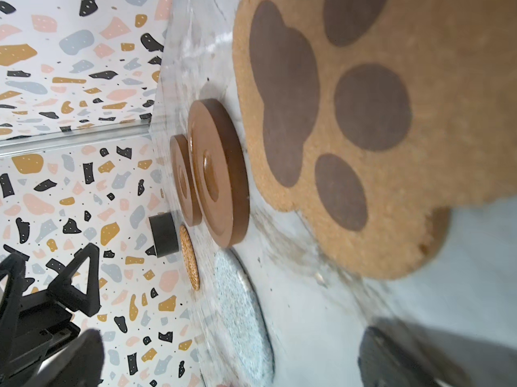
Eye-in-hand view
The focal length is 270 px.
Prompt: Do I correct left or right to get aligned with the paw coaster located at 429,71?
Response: That's right.

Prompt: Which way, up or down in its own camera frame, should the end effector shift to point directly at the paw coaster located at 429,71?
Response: That's a move up.

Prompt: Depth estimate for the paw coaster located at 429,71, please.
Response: The paw coaster located at 429,71 sits about 5.4 cm away.

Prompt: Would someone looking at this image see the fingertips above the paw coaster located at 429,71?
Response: No.

